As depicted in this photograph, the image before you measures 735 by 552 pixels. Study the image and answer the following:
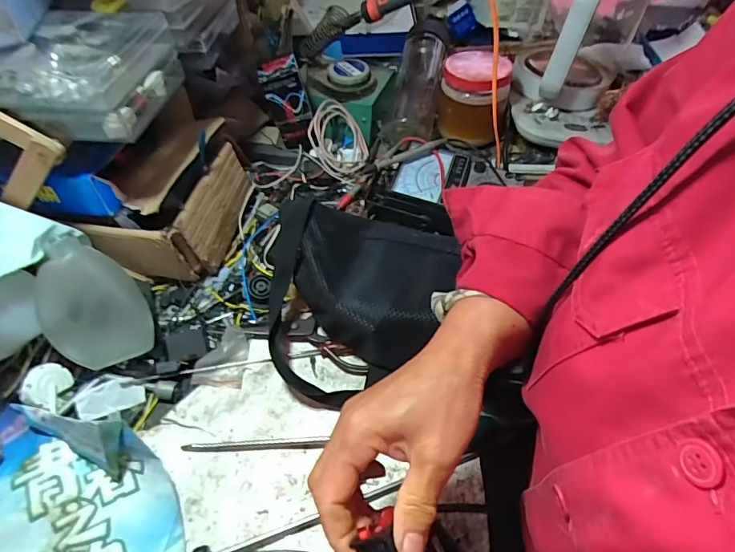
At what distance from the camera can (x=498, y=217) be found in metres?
0.33

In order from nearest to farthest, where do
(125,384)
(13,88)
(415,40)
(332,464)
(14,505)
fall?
(332,464) < (13,88) < (14,505) < (125,384) < (415,40)

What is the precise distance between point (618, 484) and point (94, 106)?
16.23 inches

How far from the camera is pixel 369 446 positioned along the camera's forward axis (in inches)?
10.41

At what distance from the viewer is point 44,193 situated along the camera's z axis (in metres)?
0.44

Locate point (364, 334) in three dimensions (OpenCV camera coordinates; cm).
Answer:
(-0.3, 5.5, 44.0)

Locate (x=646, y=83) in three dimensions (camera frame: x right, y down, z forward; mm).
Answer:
(189, -131, 314)

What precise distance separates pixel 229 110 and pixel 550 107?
1.439 ft

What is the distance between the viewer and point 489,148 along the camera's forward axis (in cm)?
66.6

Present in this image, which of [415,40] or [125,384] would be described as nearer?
[125,384]

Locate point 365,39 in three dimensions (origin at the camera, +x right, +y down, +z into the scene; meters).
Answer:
(-0.004, -0.386, 0.759)

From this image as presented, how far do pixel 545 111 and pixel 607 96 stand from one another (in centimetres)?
8.9

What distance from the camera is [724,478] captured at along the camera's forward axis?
0.547 ft

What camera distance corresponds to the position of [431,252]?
47.8cm

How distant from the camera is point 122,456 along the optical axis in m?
0.41

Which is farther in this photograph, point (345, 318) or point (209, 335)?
point (209, 335)

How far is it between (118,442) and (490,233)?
34.9 cm

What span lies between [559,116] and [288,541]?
61.6cm

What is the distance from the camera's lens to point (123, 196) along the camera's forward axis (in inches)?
17.75

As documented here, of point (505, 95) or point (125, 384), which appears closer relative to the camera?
point (125, 384)

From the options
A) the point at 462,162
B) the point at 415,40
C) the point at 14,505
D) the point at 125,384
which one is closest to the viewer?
the point at 14,505

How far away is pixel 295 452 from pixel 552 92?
0.55m

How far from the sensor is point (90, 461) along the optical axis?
41.2cm
